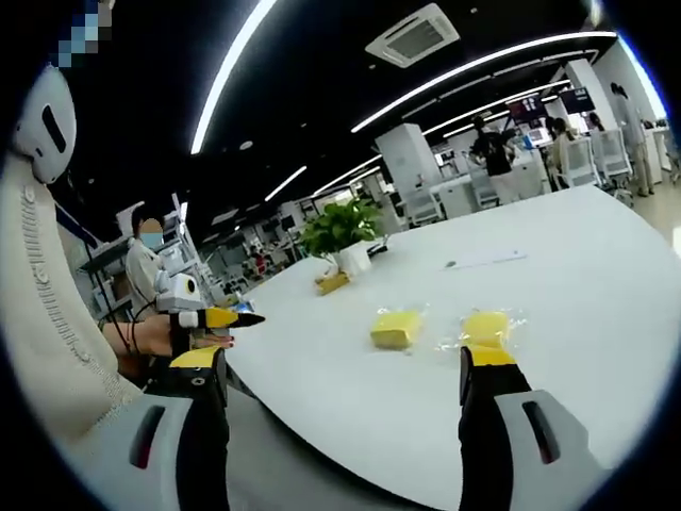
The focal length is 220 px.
(1) Distance, the spot at pixel [235, 233] to the spot at pixel [348, 191], in meters? Tell me briefly.
Solution: Roughly 3.39 meters in a straight line.
(2) Which is at less depth: the spot at pixel [405, 358] or the spot at pixel [348, 191]? Tell me briefly.
Solution: The spot at pixel [405, 358].
(3) What's the z-distance of the spot at pixel [459, 145] from the camera, in meters? Tell me briefly.
Solution: Roughly 5.42 meters from the viewpoint.
(4) Please report how much more distance separates the camera from the spot at pixel [430, 94] than from the spot at pixel [532, 256]. Answer in meters. Tell me briefly.
Solution: Close to 3.48 meters.
(5) The spot at pixel [235, 233] nearer to the lens than the spot at pixel [475, 199]? (Y/N)
Solution: N
(6) Tell me how far it is between the spot at pixel [532, 256] and the spot at pixel [405, 358]. Answer in meters. Tell me briefly.
Solution: Estimated: 0.42 meters.
